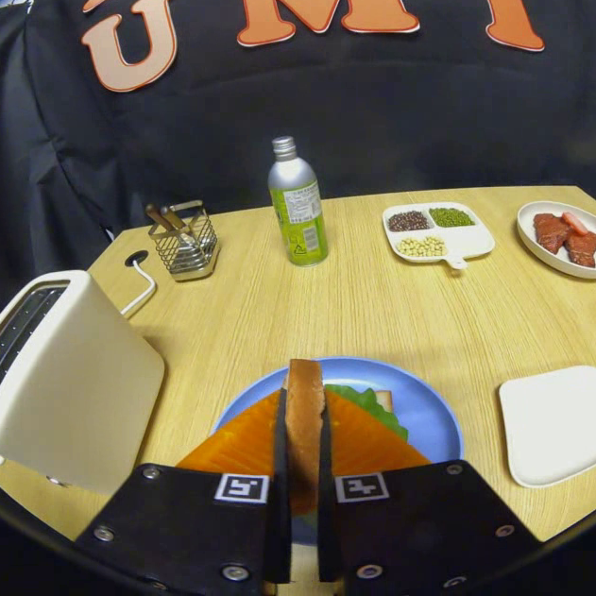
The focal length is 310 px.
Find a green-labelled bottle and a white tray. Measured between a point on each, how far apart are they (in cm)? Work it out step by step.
Green-labelled bottle: at (293, 178), depth ≈ 37.5 cm
White tray: at (469, 243), depth ≈ 41.3 cm
Offset across the image ≈ 27.4 cm
Depth offset = 41.3 - 37.5 = 3.8 cm
Total distance = sqrt(offset across the image^2 + depth offset^2) = sqrt(27.4^2 + 3.8^2) = 27.7 cm
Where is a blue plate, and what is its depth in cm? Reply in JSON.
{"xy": [419, 405], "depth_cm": 23.5}
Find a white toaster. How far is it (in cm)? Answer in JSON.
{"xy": [58, 384], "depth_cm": 15.7}
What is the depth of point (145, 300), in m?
0.449
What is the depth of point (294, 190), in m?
0.381
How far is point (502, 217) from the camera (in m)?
0.468
